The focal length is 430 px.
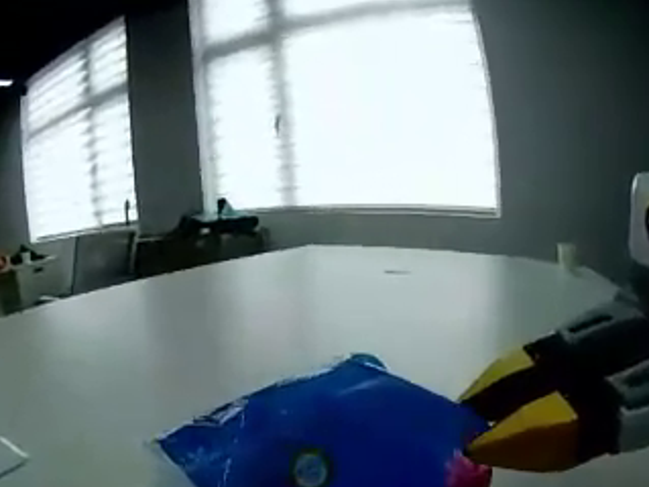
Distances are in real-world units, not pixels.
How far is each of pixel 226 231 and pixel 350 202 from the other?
2.533ft

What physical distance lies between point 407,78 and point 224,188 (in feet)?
4.629

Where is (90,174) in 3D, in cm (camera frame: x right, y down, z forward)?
(-205.1, -73.3, 347.6)

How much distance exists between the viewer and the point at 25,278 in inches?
96.34

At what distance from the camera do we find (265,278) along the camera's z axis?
958 mm

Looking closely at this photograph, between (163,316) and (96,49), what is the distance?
377.5 centimetres

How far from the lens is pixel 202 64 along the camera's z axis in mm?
2859

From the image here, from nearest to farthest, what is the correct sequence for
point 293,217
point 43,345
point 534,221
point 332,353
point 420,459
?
1. point 420,459
2. point 332,353
3. point 43,345
4. point 534,221
5. point 293,217

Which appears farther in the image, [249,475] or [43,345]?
[43,345]

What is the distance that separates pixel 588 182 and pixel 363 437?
214.3cm

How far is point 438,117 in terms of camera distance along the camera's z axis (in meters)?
2.203

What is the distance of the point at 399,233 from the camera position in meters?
2.318

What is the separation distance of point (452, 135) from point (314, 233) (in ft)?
3.262

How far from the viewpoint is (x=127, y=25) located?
120.94 inches

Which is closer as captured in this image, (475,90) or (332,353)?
(332,353)

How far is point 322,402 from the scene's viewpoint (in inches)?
6.30

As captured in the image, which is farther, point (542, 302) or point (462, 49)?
point (462, 49)

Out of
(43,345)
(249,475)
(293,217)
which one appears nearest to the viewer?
(249,475)

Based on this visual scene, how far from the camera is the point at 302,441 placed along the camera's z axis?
0.145 meters

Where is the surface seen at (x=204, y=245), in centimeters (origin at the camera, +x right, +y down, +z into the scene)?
(-72.7, 0.1, 256.8)

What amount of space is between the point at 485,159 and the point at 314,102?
3.404ft

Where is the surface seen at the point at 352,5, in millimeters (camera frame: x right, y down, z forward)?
(236, -1468, 2336)

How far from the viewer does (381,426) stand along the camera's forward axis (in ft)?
0.517
